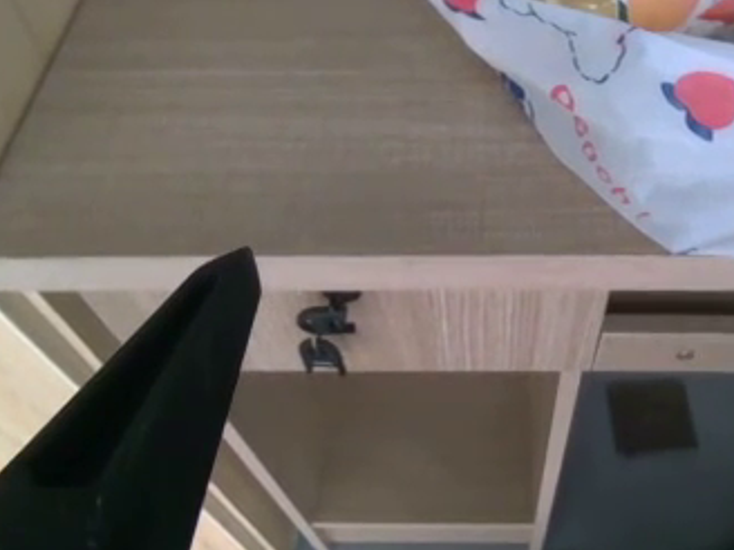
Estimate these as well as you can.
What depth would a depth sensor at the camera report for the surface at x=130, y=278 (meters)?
Its depth is about 0.384 metres.

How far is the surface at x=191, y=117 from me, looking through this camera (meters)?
About 0.424 metres from the camera.

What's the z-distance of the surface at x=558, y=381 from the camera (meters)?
0.529 metres from the camera.

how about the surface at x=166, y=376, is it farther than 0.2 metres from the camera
nope

